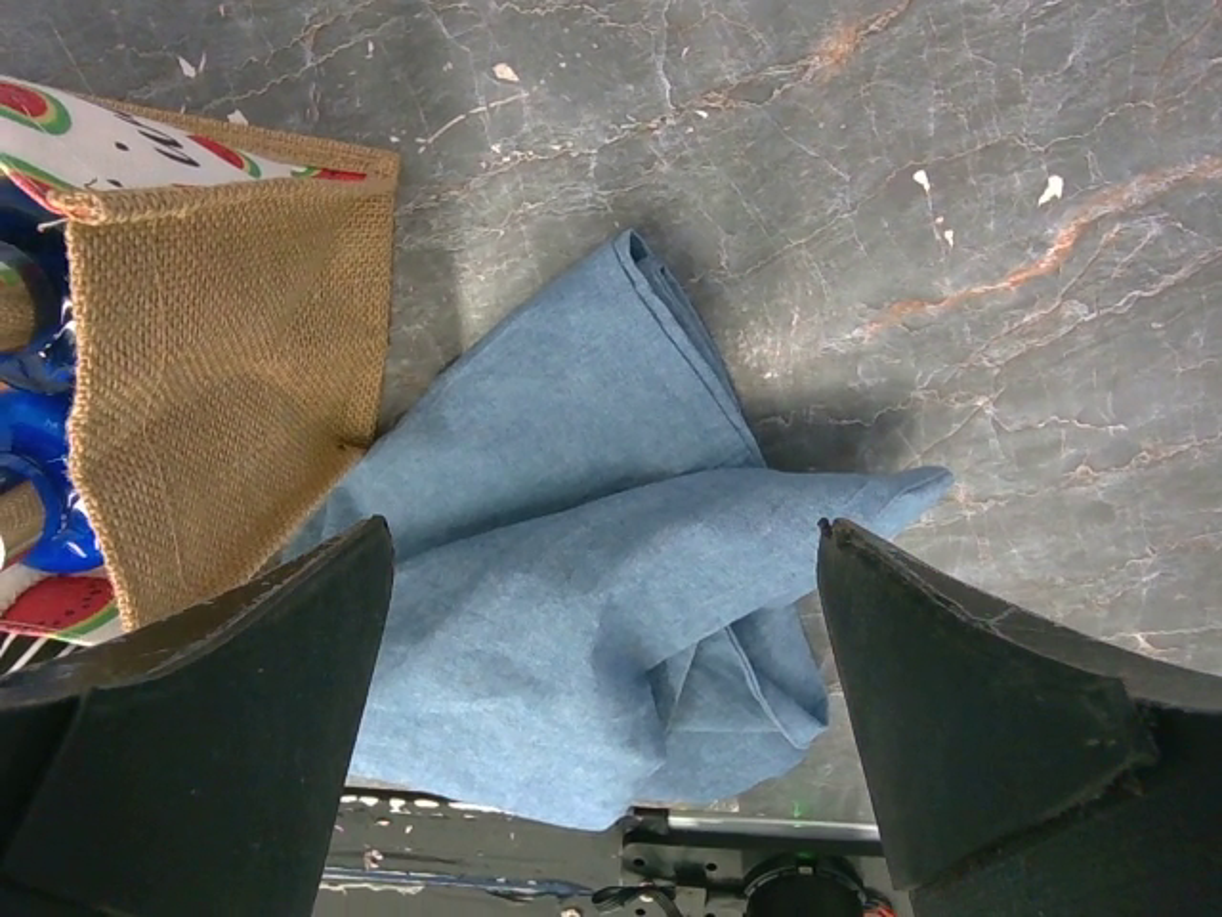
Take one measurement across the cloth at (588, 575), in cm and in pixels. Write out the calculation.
Real size ≈ 22.8 cm
Endpoints: (395, 429), (809, 743)
Apparent size = sqrt((809 - 395)^2 + (743 - 429)^2) = 520 px
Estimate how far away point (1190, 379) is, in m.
0.296
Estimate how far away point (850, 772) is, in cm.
38.8
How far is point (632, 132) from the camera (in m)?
0.282
